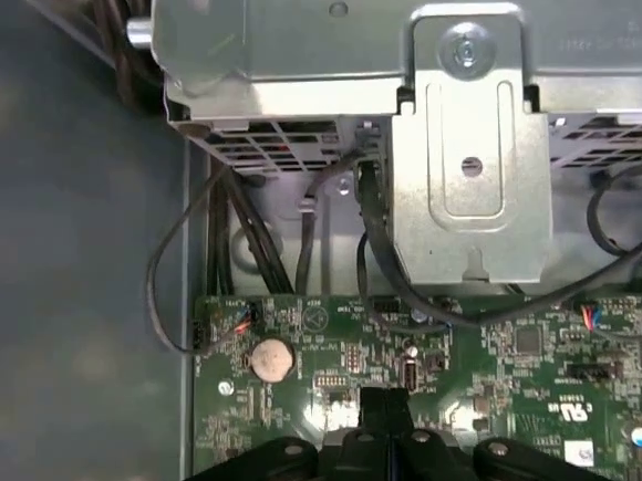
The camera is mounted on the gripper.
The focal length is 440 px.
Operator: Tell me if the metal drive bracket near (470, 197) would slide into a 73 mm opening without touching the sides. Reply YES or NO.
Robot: YES
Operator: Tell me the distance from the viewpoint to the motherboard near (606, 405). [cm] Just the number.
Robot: 20.6
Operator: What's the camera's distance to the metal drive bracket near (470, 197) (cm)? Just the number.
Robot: 13.4
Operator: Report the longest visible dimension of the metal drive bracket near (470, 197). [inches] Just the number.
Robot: 3.4
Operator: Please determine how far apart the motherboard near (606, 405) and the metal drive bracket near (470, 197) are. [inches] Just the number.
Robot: 5.7
